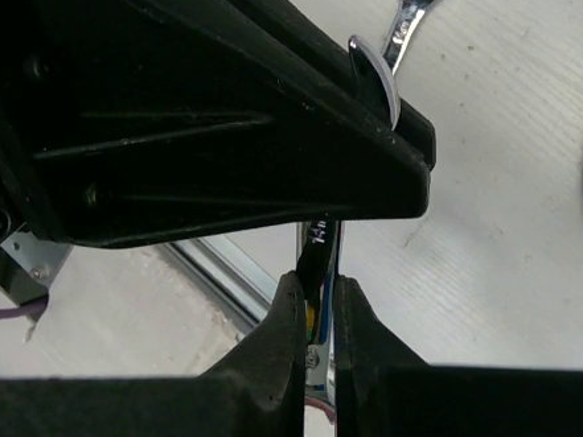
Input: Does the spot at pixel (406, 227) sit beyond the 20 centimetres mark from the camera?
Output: yes
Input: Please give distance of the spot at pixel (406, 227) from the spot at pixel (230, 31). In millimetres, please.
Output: Around 231 millimetres.
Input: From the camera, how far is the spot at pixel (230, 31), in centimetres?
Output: Its depth is about 9.5 centimetres.
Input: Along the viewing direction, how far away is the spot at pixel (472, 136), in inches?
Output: 11.3 inches, roughly.
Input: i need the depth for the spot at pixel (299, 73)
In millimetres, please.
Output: Looks like 99 millimetres.
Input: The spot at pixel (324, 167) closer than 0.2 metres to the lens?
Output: yes
